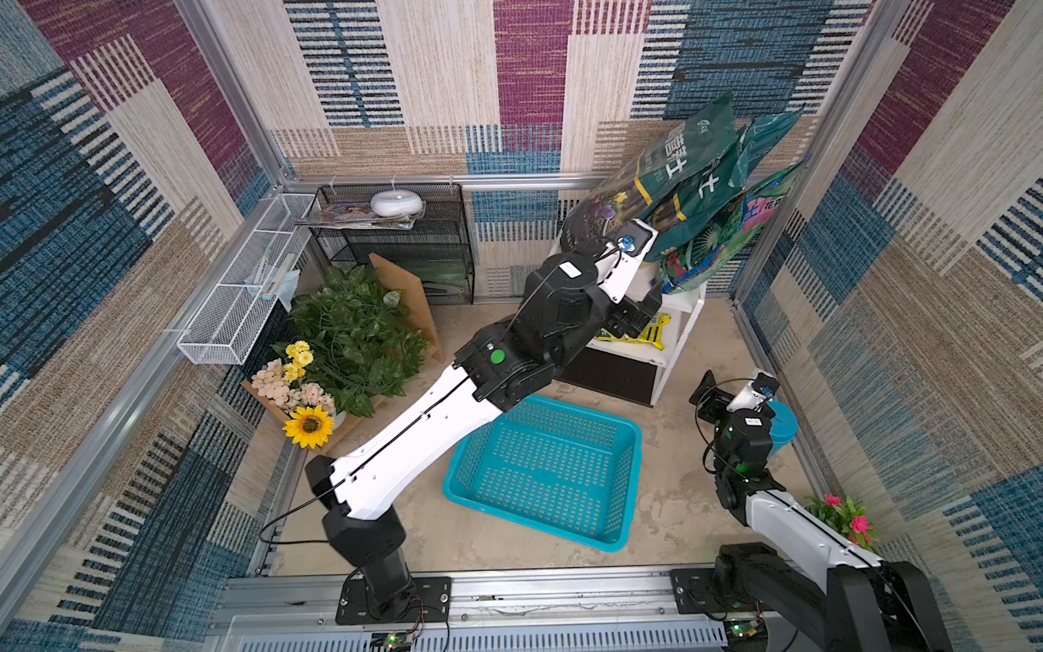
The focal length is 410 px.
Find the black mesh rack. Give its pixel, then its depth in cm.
(438, 249), 112.9 cm
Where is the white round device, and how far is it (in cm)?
(395, 202), 87.8 cm
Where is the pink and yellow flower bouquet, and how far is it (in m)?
(281, 381), 0.756 m
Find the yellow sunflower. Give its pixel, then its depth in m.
(308, 427), 0.712 m
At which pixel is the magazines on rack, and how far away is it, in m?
(353, 214), 0.927 m
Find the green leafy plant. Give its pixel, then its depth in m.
(347, 324), 0.838 m
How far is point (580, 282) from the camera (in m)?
0.393
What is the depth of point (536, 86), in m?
0.810
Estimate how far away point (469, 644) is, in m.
0.709
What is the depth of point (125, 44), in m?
0.592
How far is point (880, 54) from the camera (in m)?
0.758
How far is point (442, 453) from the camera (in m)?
0.441
